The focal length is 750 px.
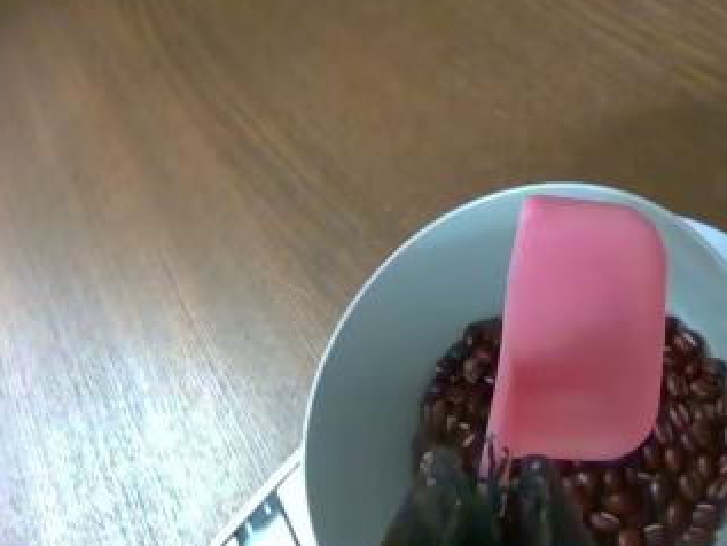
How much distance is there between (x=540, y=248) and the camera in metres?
0.10

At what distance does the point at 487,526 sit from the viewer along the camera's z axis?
7.8 cm

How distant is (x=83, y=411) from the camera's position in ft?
1.34

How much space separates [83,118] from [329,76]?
0.22 m

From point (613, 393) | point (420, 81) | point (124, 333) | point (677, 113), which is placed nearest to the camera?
point (613, 393)

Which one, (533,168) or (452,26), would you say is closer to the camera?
(533,168)

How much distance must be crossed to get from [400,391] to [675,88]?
174 millimetres

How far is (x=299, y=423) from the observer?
12.79 inches

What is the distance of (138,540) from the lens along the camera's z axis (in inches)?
13.67

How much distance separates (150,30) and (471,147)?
0.32m

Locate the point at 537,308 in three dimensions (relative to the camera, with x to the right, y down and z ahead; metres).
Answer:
(0.023, 0.005, 0.097)

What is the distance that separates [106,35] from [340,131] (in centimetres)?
29.5

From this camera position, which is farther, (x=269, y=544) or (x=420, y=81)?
(x=420, y=81)

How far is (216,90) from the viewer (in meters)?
0.48

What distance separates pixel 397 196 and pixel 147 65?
27.2cm

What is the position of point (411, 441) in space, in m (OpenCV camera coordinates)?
(0.015, 0.049, 0.224)

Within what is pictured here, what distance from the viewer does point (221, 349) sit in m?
0.37

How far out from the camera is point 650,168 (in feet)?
0.91

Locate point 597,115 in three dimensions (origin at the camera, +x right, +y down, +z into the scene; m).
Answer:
(0.100, -0.067, 0.305)

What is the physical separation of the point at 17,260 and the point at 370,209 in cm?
26.8

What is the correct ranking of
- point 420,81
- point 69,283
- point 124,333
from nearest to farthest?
point 420,81 < point 124,333 < point 69,283

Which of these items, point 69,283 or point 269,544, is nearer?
point 269,544

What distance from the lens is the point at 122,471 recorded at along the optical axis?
37.2 centimetres
